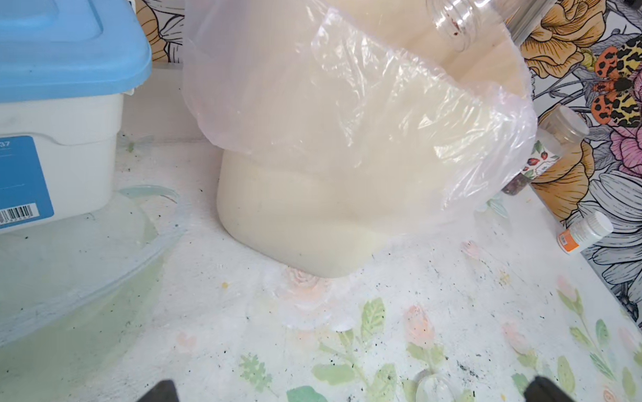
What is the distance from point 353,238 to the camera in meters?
0.327

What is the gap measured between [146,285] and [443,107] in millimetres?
297

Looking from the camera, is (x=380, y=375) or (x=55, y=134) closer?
(x=55, y=134)

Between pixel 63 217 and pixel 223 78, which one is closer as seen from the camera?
pixel 223 78

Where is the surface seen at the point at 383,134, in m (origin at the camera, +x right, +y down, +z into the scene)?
(0.038, -0.037, 0.207)

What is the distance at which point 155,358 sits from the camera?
31.1 cm

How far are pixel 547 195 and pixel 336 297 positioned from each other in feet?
2.079

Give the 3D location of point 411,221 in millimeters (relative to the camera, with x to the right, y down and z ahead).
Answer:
(65, 14, 245)

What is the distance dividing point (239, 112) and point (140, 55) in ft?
0.240

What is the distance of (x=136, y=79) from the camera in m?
0.244

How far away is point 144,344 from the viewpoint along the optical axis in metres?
0.315

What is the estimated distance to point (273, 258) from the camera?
400 mm

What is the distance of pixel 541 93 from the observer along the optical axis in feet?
2.473

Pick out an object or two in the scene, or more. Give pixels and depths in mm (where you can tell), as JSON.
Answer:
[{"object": "clear round cap", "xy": [435, 401]}, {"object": "printed label", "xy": [539, 153]}, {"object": "cream plastic bin", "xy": [301, 214], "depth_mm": 319}]

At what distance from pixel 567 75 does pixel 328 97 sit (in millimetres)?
753

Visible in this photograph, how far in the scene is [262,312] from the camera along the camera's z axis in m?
0.364

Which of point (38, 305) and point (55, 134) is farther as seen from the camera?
point (38, 305)

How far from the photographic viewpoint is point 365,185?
0.236m
